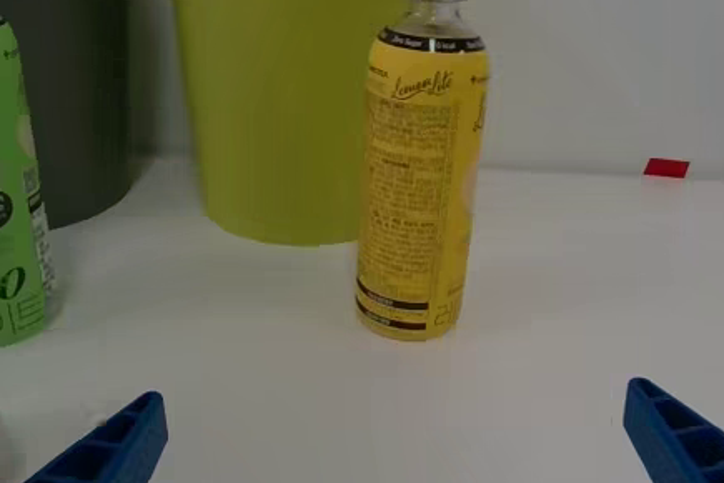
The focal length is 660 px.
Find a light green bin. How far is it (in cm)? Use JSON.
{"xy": [293, 65], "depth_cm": 40.4}
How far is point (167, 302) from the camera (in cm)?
38.9
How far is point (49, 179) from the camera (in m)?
0.439
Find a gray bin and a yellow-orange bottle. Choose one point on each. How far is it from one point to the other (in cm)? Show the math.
Gray bin: at (59, 65), depth ≈ 41.7 cm
Yellow-orange bottle: at (421, 155), depth ≈ 32.0 cm
Gap in the image plane ≈ 23.9 cm
Depth gap = 41.7 − 32.0 = 9.7 cm
Total distance = √(gap in the image plane² + depth gap²) = √(23.9² + 9.7²) = 25.8 cm
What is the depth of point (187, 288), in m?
0.404
